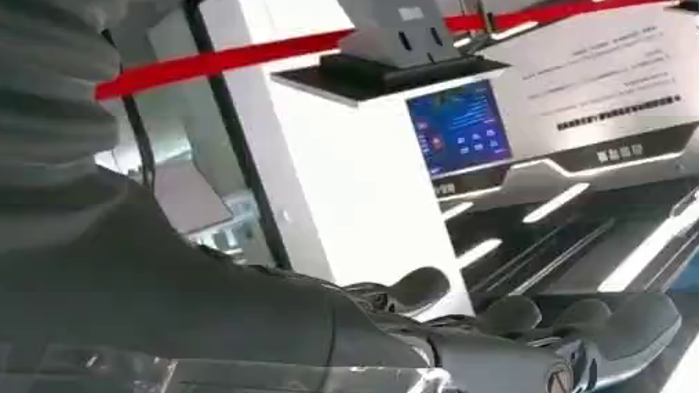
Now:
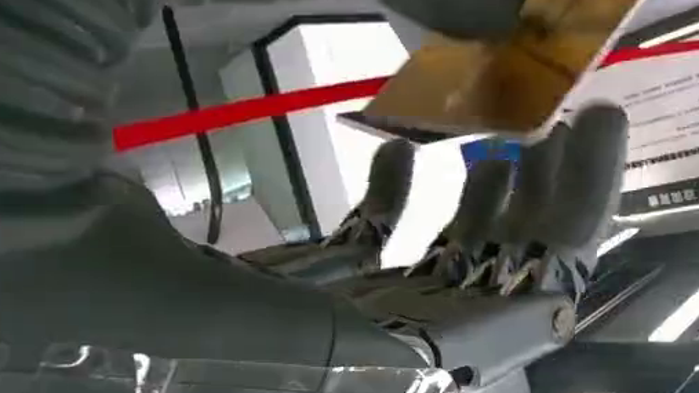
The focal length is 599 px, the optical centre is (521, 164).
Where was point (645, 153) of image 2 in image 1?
[595, 109]
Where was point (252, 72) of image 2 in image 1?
[184, 31]
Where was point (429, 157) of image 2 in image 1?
[369, 116]
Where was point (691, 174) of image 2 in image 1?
[638, 129]
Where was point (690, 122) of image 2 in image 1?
[637, 77]
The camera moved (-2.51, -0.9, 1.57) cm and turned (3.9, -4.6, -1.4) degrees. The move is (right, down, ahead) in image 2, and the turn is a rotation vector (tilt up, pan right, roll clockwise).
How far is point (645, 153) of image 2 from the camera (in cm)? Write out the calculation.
Match in image 1: (595, 109)
Lens distortion: small
Corrected for the turn = (595, 109) rotated by (-3.9, 4.6, 1.4) degrees = (645, 152)
Parallax in y = 152 - 153 = -1 px, too small to triangulate
Depth by eye ≈ 751.7 cm
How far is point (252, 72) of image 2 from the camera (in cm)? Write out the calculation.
Match in image 1: (184, 31)
Lens distortion: small
Corrected for the turn = (184, 31) rotated by (-3.9, 4.6, 1.4) degrees = (251, 70)
Parallax in y = 70 - 72 = -2 px, too small to triangulate
Depth by eye ≈ 367.3 cm
